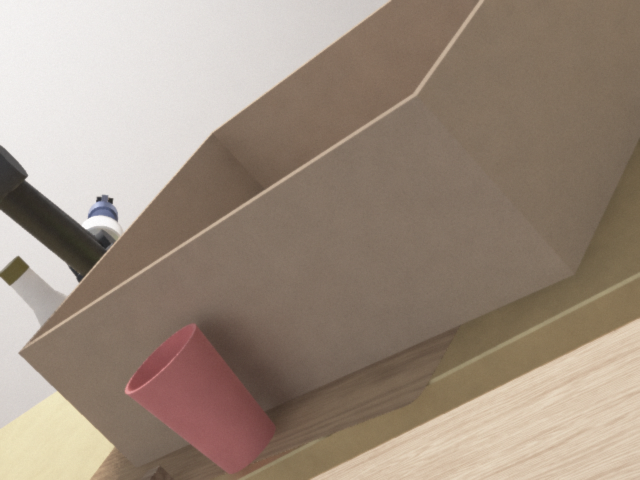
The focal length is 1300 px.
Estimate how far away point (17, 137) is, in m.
4.521
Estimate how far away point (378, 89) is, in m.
1.397
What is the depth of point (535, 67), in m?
0.968
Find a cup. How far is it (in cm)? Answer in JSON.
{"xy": [202, 400], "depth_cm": 106.9}
